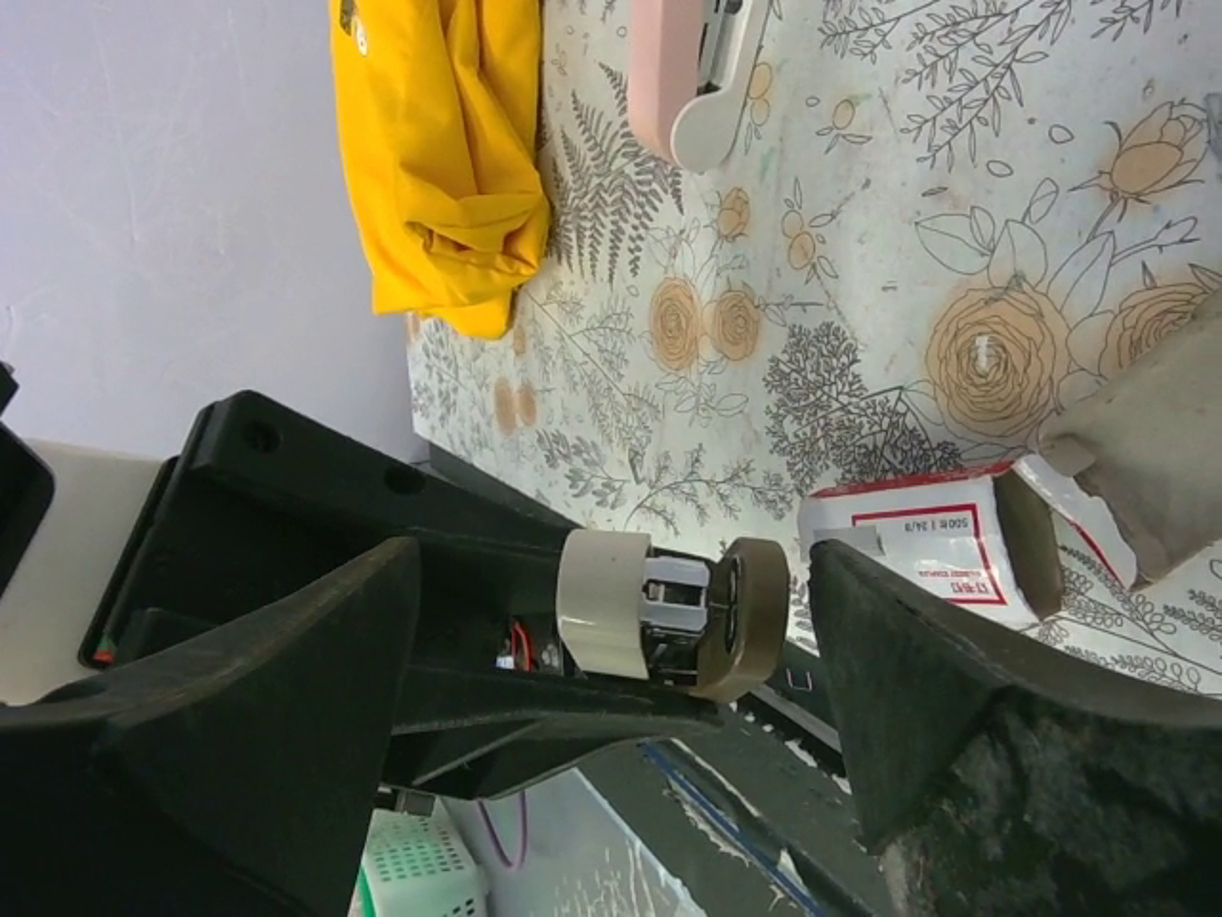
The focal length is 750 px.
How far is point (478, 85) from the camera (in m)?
0.37
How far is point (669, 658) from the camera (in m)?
0.15
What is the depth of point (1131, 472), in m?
0.16
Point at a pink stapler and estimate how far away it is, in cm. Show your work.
Location: (694, 48)
Endpoints: (629, 85), (747, 85)
Span in the image = 747 - 629 = 118 px
Real span ≈ 4.1 cm
Depth = focal length * real span / span in the image = 750 * 4.1 / 118 = 26.1 cm
